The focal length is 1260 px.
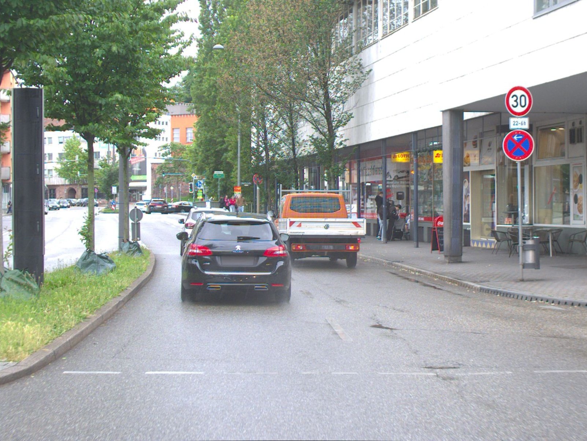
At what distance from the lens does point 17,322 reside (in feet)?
47.1

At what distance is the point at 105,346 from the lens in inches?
555

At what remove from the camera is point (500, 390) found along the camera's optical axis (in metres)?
11.0

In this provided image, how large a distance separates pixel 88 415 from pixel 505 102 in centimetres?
2076

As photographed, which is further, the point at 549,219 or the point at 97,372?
the point at 549,219

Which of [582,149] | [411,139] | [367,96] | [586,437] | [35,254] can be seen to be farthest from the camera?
[367,96]

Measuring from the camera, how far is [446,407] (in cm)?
981

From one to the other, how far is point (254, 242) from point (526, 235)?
15.8 metres

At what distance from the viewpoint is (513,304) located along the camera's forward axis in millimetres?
21185

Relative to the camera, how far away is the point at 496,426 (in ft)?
29.1

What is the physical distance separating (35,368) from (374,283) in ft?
53.1

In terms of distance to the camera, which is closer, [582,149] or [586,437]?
[586,437]

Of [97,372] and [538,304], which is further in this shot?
[538,304]

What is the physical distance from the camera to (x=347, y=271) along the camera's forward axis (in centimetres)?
3173

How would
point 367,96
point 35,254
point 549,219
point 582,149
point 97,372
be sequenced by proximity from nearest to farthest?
point 97,372 < point 35,254 < point 582,149 < point 549,219 < point 367,96

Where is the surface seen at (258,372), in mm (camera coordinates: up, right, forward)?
(-1461, -341, 12196)

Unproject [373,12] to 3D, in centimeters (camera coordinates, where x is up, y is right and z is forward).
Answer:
(797, 310, 4854)

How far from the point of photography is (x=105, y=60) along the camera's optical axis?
77.4 ft

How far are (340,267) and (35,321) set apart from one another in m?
17.2

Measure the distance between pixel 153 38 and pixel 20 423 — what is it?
49.3 feet

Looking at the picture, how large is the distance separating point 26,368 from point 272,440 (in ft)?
13.0

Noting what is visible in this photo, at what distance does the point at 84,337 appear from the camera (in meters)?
14.0

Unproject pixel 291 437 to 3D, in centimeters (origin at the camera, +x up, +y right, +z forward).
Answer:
(-146, -2, 853)
